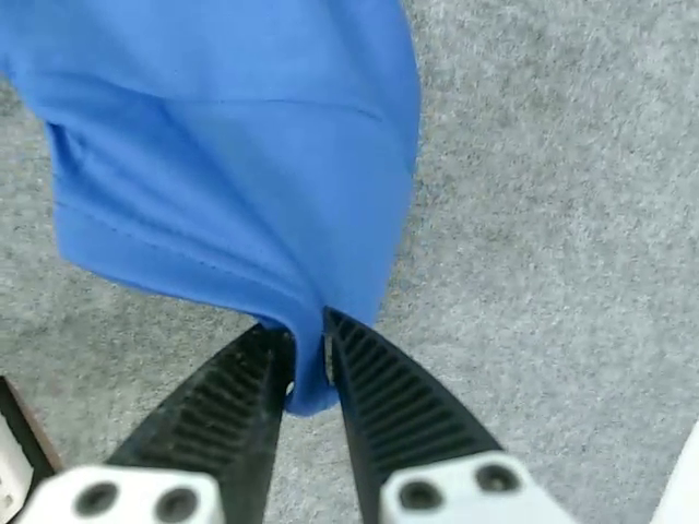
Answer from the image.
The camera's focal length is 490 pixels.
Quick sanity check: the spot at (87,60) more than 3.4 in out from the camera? yes
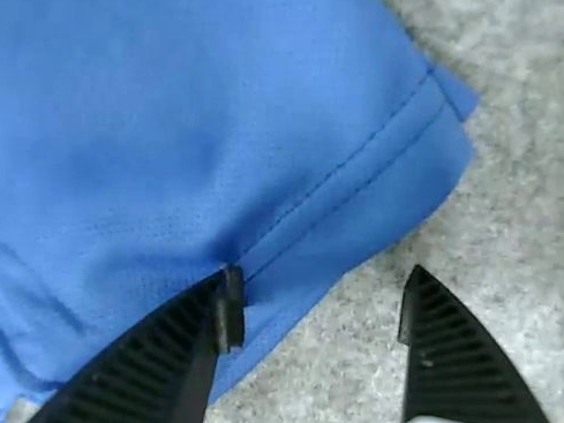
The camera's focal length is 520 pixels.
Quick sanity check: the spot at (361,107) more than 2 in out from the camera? yes
